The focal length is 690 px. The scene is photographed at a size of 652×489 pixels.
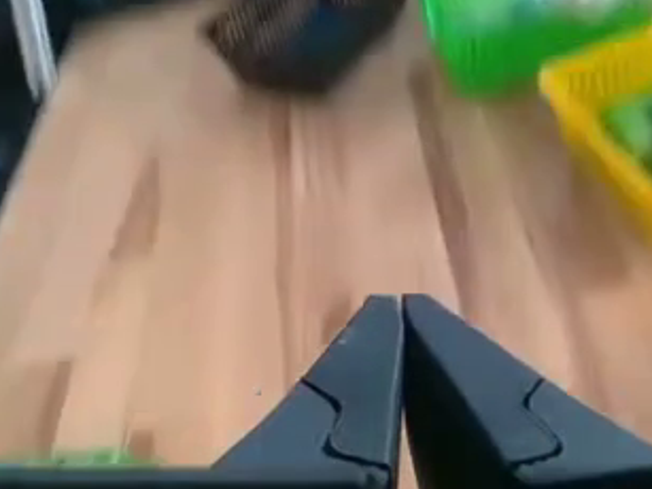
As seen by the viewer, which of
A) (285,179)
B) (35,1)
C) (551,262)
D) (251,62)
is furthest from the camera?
(35,1)

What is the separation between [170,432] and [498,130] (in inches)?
10.53

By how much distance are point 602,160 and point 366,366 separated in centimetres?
31.5

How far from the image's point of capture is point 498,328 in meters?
0.347

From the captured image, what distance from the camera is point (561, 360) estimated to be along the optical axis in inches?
12.87

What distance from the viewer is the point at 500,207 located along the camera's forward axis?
399 mm

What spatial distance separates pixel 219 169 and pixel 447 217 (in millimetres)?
175

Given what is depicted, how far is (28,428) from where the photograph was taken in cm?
38.4

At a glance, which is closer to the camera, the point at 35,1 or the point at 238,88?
the point at 238,88

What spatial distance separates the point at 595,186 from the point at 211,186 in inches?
9.87

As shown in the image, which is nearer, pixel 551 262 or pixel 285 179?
pixel 551 262

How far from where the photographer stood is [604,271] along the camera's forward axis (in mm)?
352

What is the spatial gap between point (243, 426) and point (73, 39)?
50.9 centimetres

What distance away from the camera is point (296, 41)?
489mm

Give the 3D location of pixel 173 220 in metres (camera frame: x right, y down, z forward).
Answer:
(-0.103, -0.017, 0.469)

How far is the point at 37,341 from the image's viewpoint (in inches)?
16.79

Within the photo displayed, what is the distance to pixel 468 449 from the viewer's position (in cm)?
7.1

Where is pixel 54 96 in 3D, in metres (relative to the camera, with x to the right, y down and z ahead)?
(-0.248, -0.135, 0.630)

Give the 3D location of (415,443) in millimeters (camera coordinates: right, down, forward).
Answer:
(12, 27, 95)

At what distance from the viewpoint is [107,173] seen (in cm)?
52.6

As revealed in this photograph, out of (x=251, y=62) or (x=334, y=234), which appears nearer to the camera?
(x=334, y=234)

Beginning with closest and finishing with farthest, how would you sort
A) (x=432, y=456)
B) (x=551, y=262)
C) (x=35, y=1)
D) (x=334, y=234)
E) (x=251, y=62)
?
(x=432, y=456)
(x=551, y=262)
(x=334, y=234)
(x=251, y=62)
(x=35, y=1)

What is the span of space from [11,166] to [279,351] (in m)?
0.325
